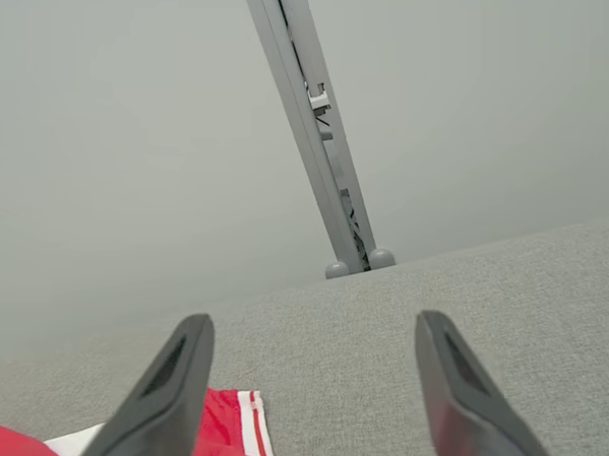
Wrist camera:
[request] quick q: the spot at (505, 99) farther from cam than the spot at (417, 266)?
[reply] yes
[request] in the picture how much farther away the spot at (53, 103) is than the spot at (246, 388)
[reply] Approximately 35.7cm.
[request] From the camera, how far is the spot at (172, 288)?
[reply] Around 83.1cm.
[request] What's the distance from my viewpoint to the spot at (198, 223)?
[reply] Roughly 77.9cm from the viewpoint.
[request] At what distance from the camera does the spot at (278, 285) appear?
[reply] 81.3cm or so.
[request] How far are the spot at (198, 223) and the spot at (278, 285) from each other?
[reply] Straight line: 16.0cm.
